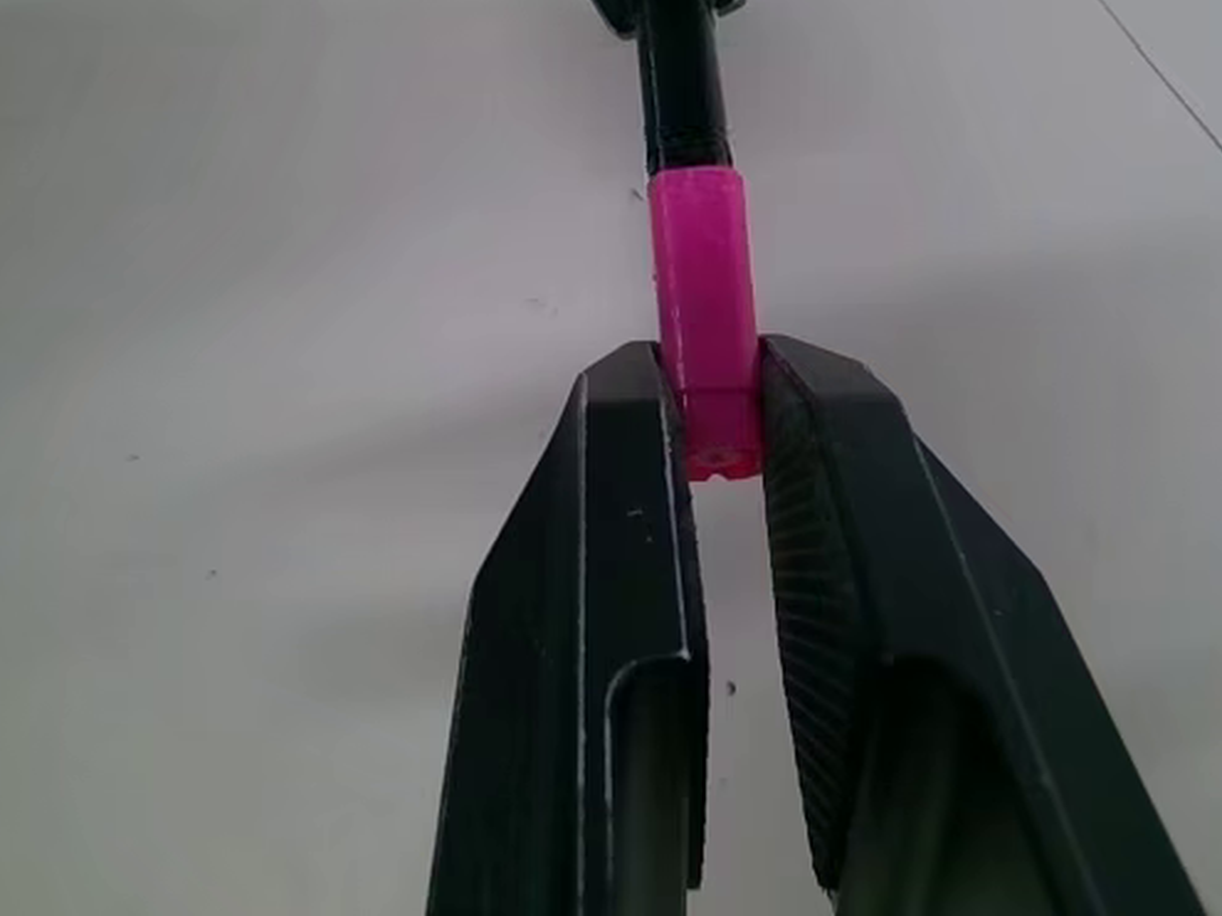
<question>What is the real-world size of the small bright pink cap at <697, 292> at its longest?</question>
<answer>3.2 cm</answer>
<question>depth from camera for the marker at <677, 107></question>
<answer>10.6 cm</answer>
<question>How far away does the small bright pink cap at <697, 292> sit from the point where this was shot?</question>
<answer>9.9 cm</answer>
